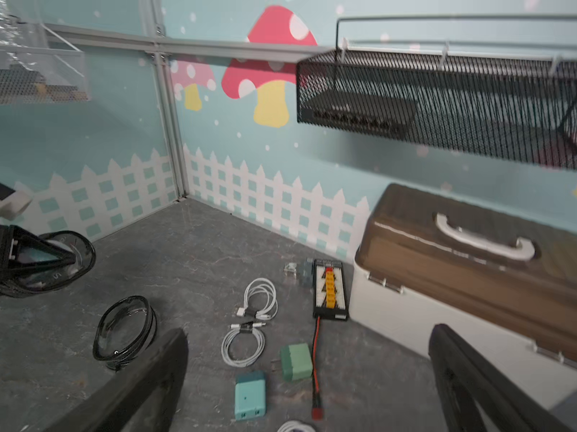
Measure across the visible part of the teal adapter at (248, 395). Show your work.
Physical size: about 4.1 cm
Edge pixels: (234, 396), (265, 395)
Size in the image = sqrt((265 - 234)^2 + (396 - 395)^2) = 31 px
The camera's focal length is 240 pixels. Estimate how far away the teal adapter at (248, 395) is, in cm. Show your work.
Distance from the camera = focal length * physical size / size in the image = 240 * 4.1 / 31 = 31.7 cm
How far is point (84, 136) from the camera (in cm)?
59.4
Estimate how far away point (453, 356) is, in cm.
7.8
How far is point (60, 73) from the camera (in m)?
0.419
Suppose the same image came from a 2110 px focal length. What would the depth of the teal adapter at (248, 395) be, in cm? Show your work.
Distance from the camera = focal length * physical size / size in the image = 2110 * 4.1 / 31 = 279.1 cm
